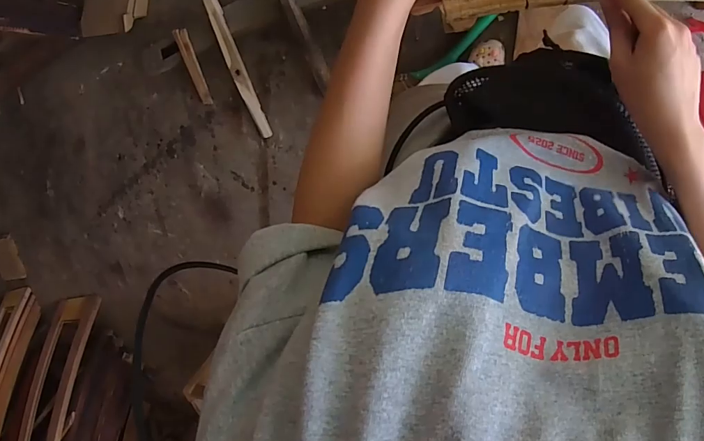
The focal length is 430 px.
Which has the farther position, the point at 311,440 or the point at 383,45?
the point at 383,45

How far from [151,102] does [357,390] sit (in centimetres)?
152.8

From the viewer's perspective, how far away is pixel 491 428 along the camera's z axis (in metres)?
0.15

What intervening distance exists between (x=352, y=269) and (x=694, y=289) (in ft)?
0.56

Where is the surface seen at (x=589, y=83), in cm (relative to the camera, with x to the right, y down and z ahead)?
(18.0, -11.3, 28.6)

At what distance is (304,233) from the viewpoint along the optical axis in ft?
0.99

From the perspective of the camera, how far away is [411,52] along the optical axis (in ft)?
3.80

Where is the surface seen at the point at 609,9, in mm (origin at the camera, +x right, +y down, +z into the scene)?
(169, -156, 233)

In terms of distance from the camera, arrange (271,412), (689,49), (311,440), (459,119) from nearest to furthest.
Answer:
(311,440) → (271,412) → (689,49) → (459,119)

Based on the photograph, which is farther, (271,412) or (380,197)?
(380,197)

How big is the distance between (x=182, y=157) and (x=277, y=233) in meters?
1.30

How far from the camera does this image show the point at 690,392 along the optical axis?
130mm

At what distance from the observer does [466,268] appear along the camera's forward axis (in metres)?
0.18

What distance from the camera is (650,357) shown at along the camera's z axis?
0.15 m

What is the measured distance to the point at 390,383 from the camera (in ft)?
0.52

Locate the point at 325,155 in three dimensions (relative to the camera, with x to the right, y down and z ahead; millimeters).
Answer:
(-21, -48, 316)

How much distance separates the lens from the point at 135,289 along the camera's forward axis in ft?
5.69

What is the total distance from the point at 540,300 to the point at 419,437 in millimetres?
90

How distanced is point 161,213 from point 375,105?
1467 mm

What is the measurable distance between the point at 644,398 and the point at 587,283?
71 mm

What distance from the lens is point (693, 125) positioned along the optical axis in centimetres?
21.7

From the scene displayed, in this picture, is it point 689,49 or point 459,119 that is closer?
point 689,49

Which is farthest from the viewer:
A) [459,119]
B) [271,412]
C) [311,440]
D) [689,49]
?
[459,119]
